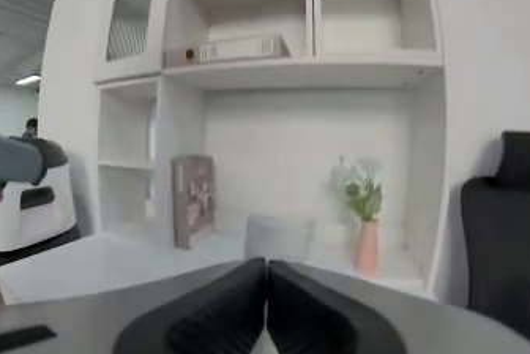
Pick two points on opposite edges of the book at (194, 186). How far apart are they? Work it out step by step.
Actual size ~ 25.3 cm
Edge pixels: (194, 155), (194, 236)
Apparent size = 236 - 155 = 81 px
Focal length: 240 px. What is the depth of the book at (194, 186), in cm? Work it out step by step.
Distance from the camera = focal length * actual size / apparent size = 240 * 25.3 / 81 = 75.0 cm
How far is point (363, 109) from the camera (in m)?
0.72
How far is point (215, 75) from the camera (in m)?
0.63
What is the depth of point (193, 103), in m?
0.77
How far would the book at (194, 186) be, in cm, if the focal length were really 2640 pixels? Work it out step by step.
Distance from the camera = focal length * actual size / apparent size = 2640 * 25.3 / 81 = 824.6 cm
